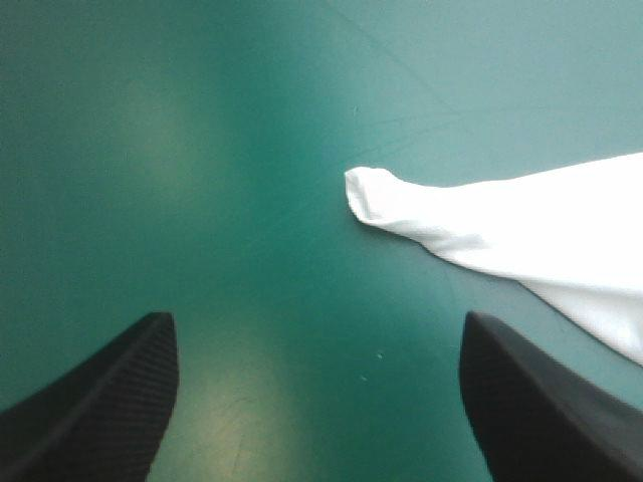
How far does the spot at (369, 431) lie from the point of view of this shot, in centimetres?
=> 23 centimetres
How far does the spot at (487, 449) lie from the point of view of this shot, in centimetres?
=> 10 centimetres
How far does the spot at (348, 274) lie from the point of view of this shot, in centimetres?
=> 25 centimetres
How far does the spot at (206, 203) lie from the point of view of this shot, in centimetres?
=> 27 centimetres
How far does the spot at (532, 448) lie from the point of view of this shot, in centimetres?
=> 9 centimetres
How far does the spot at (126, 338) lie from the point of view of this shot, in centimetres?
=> 10 centimetres
